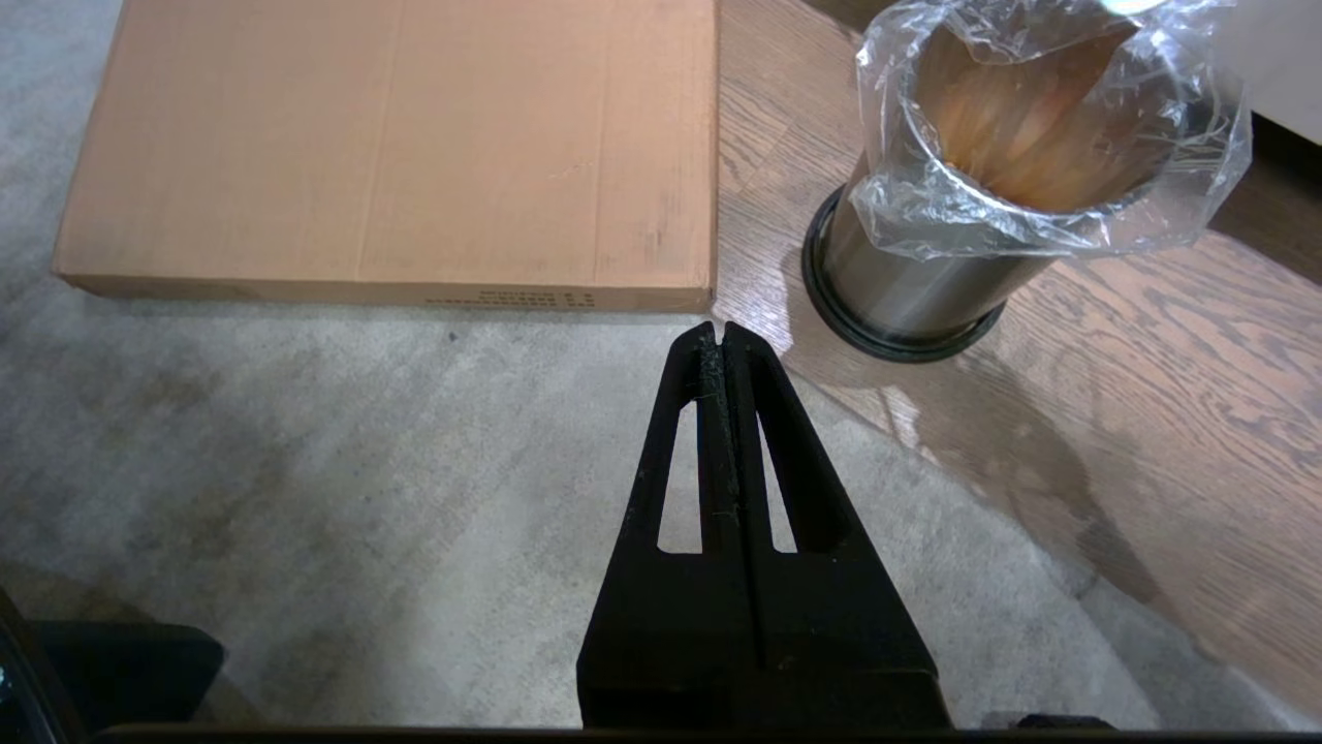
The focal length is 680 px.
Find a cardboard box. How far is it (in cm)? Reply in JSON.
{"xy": [391, 145], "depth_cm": 74.1}
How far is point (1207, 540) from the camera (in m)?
0.696
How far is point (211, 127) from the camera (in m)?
0.747
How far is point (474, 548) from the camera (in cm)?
71.5
